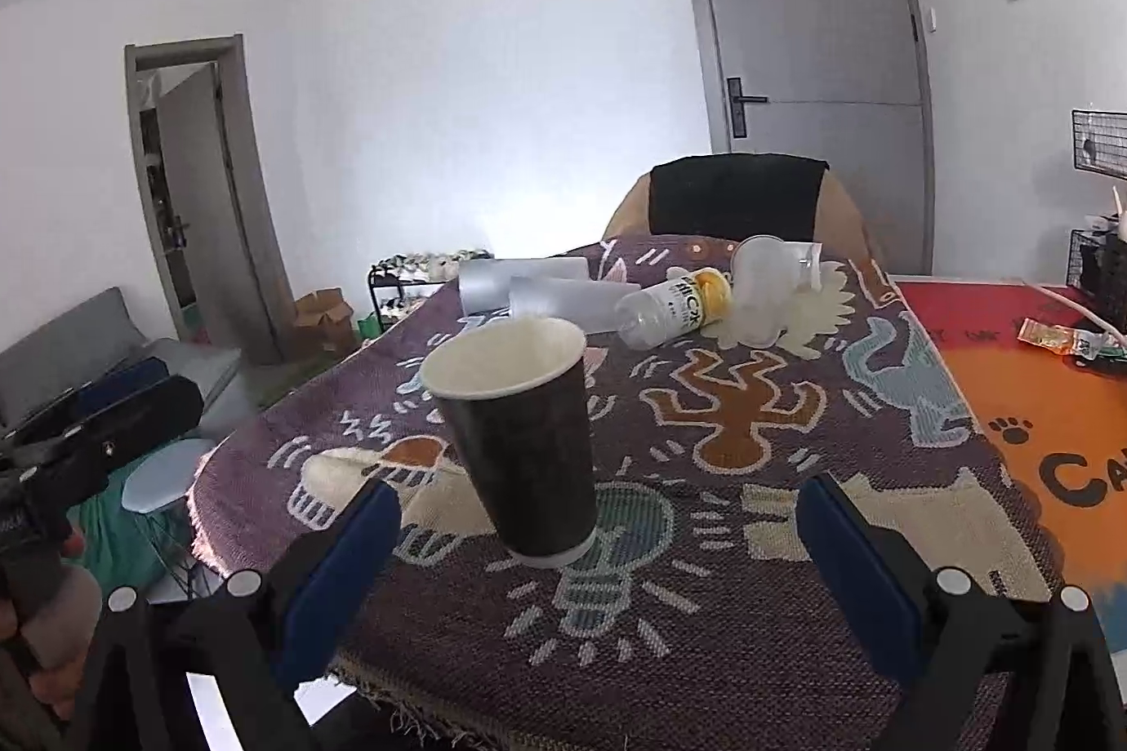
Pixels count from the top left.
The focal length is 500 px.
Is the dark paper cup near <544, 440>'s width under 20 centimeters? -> Yep.
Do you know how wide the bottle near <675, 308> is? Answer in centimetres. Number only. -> 5.7
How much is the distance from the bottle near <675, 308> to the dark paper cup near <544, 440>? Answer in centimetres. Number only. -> 31.8
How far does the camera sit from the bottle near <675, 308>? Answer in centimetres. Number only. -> 52.3
